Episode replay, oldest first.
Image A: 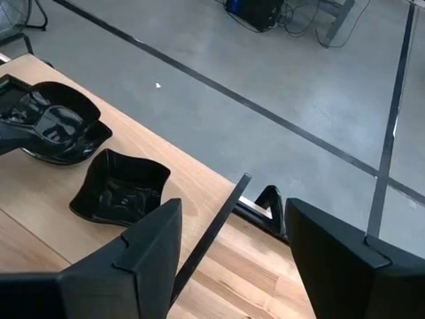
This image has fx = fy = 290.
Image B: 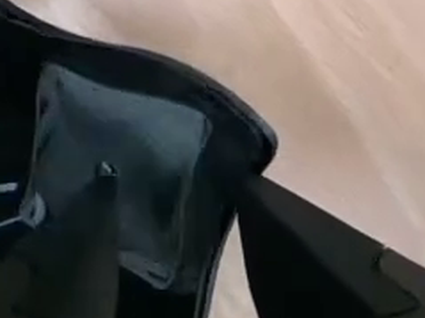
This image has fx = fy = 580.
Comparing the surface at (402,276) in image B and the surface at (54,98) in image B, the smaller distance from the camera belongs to the surface at (402,276) in image B.
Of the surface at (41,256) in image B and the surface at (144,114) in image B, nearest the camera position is the surface at (41,256) in image B.
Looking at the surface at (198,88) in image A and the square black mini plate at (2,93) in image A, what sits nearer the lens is the square black mini plate at (2,93) in image A.
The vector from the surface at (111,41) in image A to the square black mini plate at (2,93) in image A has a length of 197cm.
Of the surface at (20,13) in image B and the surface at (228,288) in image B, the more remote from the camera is the surface at (228,288) in image B.
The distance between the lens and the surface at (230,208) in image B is 12cm.
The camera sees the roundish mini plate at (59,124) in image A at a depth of 36cm.
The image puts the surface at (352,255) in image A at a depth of 6cm.
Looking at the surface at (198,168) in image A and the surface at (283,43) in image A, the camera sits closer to the surface at (198,168) in image A.
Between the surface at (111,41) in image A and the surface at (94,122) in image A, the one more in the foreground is the surface at (94,122) in image A.
